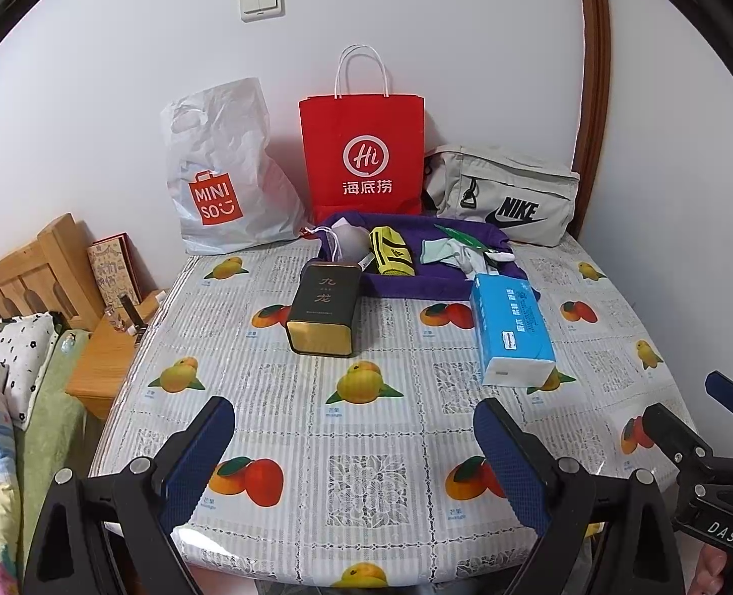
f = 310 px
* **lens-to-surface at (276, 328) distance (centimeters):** 42.5
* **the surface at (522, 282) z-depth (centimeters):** 41.1
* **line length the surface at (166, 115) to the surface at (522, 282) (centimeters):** 62.5
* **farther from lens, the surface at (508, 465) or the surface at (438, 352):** surface at (438, 352)
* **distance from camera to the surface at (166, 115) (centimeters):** 36.8
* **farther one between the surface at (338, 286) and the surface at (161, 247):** surface at (161, 247)
